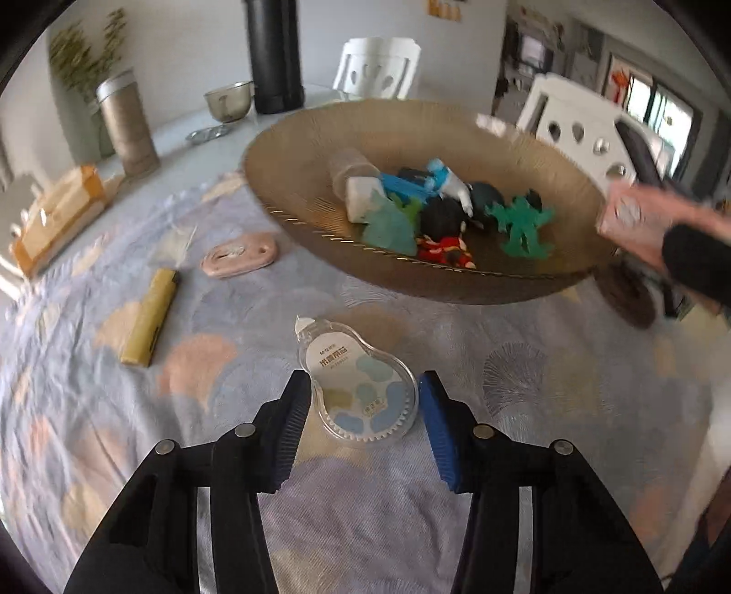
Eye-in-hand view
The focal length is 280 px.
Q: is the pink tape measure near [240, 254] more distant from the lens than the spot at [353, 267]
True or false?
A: true
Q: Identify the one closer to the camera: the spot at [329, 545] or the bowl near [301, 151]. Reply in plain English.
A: Looking at the spot at [329, 545] and the bowl near [301, 151], the camera sits closer to the spot at [329, 545].
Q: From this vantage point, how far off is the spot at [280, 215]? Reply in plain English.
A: The spot at [280, 215] lies at roughly 10 cm from the camera.
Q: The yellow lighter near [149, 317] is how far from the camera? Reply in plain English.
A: Seen from the camera, the yellow lighter near [149, 317] lies at a depth of 15 cm.
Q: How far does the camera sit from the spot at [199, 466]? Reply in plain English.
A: From the lens, the spot at [199, 466] is about 6 cm away.
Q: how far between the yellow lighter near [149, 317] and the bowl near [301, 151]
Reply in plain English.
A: The bowl near [301, 151] lies at a distance from the yellow lighter near [149, 317] of about 17 cm.
